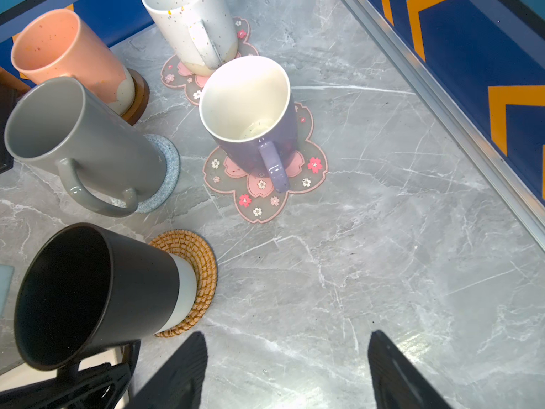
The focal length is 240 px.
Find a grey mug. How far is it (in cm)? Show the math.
Location: (86, 148)
Edges: (61, 179), (115, 112)
Apparent size = sqrt((115 - 61)^2 + (179 - 112)^2) = 86 px
Actual size ≈ 7.7 cm
Depth = focal length * actual size / apparent size = 240 * 7.7 / 86 = 21.5 cm
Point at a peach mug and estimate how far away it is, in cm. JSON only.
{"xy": [68, 52], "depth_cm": 26.1}
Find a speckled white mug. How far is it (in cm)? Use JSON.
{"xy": [194, 29], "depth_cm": 25.6}
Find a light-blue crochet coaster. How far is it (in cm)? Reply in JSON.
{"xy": [169, 166], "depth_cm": 31.3}
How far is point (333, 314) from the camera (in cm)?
23.6
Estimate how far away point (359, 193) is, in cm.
26.6
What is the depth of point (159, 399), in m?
0.063
